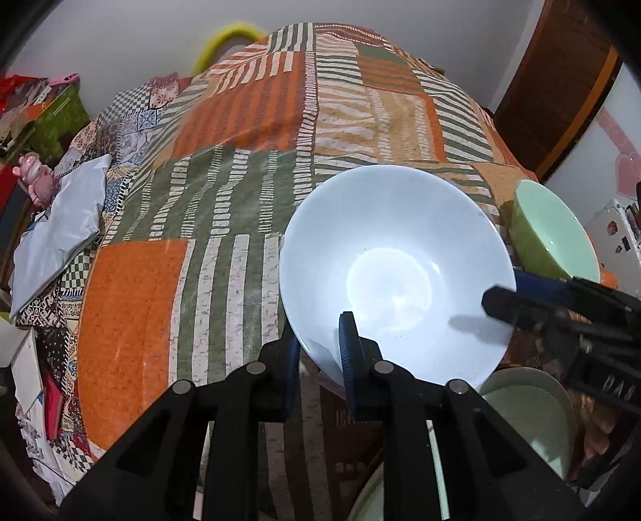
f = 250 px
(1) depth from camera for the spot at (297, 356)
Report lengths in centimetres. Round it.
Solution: 9 cm
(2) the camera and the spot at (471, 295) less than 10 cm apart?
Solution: no
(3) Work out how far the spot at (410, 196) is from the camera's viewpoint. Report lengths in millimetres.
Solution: 159 mm
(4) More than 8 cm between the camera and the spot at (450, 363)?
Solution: yes
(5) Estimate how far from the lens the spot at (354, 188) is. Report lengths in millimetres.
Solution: 149 mm
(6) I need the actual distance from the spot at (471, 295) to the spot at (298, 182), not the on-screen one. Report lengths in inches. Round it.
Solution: 7 in
